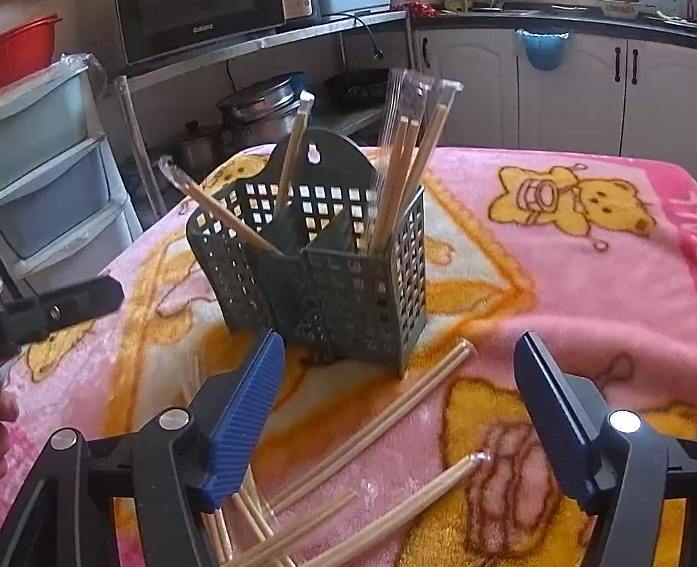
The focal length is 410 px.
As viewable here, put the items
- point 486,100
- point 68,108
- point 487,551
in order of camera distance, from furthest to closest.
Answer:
point 486,100 → point 68,108 → point 487,551

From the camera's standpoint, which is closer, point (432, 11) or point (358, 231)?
point (358, 231)

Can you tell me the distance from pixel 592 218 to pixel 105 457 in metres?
0.49

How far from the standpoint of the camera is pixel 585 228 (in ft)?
1.30

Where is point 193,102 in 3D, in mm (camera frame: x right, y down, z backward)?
(-533, -578, -1200)

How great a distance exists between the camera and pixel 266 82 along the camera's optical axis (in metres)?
1.13

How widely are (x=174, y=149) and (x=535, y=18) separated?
1.28 m

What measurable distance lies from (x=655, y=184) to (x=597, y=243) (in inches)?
7.98

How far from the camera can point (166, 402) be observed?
1.040 feet

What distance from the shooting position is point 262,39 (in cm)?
90.1

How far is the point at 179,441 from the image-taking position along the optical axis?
75 millimetres

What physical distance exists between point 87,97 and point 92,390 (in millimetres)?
685

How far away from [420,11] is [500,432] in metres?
1.57

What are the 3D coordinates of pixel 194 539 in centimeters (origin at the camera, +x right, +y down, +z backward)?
(-2.6, 4.2, -5.4)

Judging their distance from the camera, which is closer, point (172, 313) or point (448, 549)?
point (448, 549)

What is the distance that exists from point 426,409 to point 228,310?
0.19 m

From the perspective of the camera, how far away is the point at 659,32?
850mm

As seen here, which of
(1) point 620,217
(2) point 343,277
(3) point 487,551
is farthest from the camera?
(1) point 620,217

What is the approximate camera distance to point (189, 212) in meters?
0.61

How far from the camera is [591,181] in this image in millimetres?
475

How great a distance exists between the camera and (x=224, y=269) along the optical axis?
321 millimetres

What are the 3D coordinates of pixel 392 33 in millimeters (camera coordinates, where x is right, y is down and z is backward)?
(157, -1010, -1436)

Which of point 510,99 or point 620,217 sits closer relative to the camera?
point 620,217
